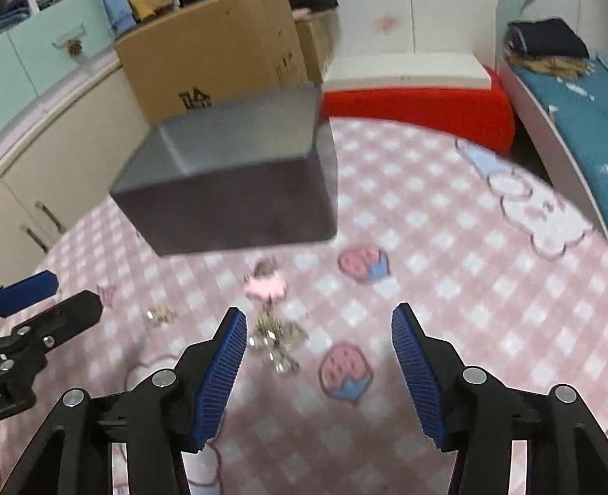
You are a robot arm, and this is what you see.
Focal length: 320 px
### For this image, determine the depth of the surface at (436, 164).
23.2 cm.

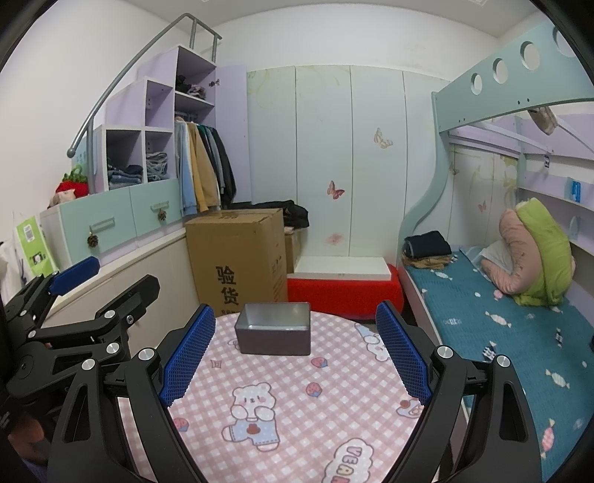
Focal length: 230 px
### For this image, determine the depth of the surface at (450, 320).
83.4 cm.

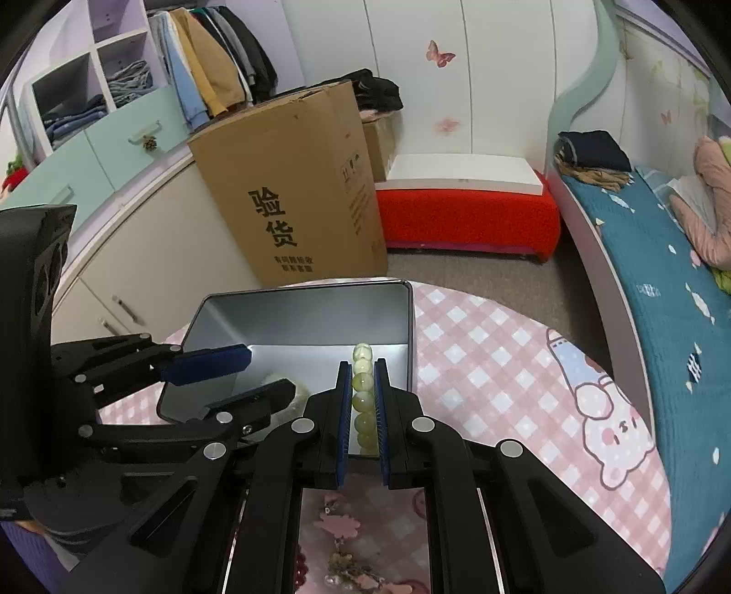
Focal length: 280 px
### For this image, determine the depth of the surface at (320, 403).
9.3 cm.

